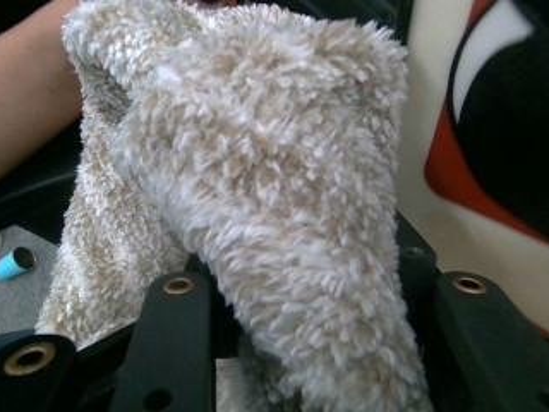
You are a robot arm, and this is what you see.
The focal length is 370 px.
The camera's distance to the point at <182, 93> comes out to 75 millimetres.
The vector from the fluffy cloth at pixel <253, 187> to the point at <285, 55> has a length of 29 millimetres.
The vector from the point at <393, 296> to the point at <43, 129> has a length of 258 millimetres.
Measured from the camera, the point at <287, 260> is 68 millimetres away.
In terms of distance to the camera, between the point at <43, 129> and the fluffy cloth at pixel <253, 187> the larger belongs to the point at <43, 129>.
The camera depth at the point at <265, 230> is 69 millimetres.
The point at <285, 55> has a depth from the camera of 78 millimetres.
